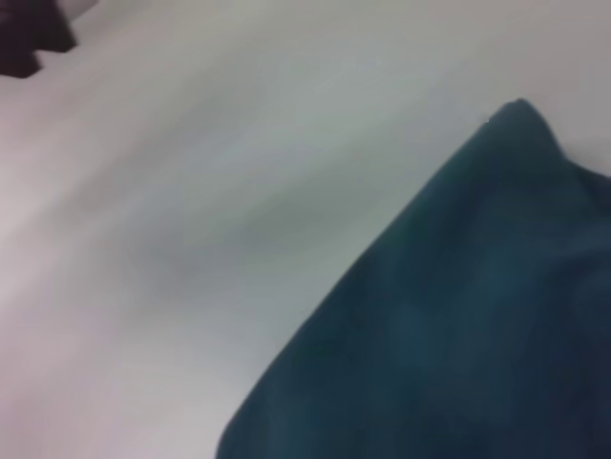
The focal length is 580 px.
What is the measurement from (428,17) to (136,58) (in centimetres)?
28.0

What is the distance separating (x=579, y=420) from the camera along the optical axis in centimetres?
22.7

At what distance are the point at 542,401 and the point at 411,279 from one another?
7.9cm

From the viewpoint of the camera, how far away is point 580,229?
27.1cm

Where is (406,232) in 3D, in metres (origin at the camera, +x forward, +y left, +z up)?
(0.299, -0.049, 0.000)

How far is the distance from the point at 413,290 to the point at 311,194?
0.337 ft

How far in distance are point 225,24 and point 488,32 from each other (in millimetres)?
244

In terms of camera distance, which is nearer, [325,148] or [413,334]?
[413,334]

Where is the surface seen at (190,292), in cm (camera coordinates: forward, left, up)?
(34.5, 7.2, -3.6)

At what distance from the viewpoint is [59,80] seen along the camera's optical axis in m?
0.581

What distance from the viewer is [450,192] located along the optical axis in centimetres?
30.2

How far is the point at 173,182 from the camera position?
16.35 inches

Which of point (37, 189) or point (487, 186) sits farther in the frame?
point (37, 189)

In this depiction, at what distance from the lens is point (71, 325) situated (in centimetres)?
36.9

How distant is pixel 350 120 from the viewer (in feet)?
1.245

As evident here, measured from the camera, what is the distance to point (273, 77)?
0.443m

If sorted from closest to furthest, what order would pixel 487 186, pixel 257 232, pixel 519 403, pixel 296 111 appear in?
pixel 519 403 → pixel 487 186 → pixel 257 232 → pixel 296 111

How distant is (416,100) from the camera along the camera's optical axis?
1.204 ft

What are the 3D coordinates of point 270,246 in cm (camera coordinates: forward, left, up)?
(34.2, 2.4, -0.8)

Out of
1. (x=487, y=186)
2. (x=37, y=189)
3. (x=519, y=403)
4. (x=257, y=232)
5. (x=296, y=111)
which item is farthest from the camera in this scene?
(x=37, y=189)

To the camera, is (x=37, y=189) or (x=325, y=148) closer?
(x=325, y=148)

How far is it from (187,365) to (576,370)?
191 millimetres

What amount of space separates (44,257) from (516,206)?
0.326 metres
